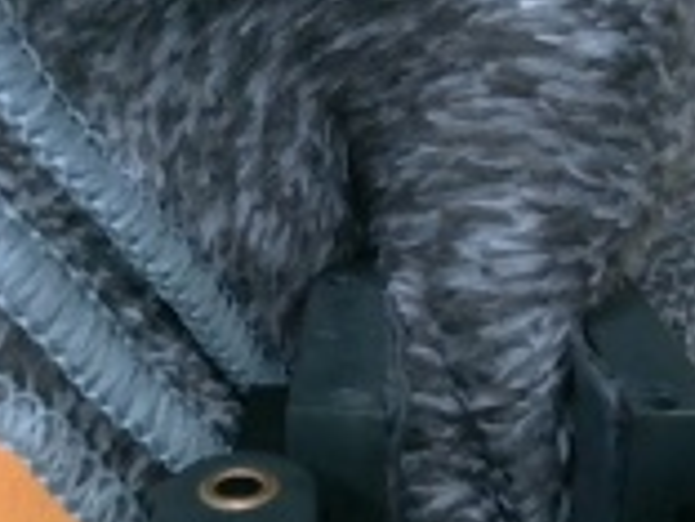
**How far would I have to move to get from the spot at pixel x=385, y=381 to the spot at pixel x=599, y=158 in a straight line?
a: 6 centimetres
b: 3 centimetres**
b

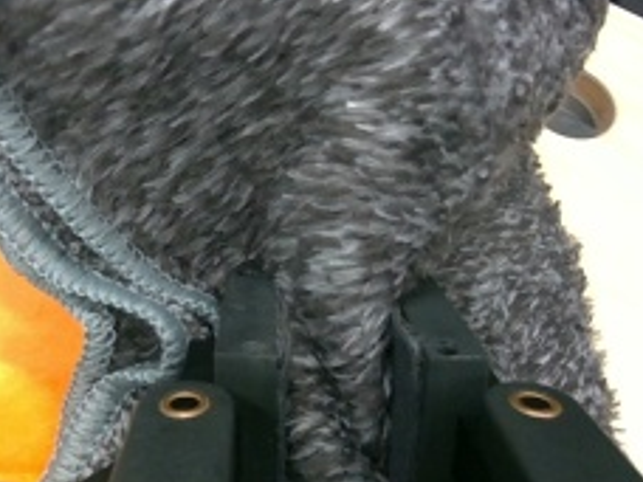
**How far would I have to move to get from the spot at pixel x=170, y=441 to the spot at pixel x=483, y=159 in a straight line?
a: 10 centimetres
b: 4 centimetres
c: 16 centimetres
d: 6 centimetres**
d

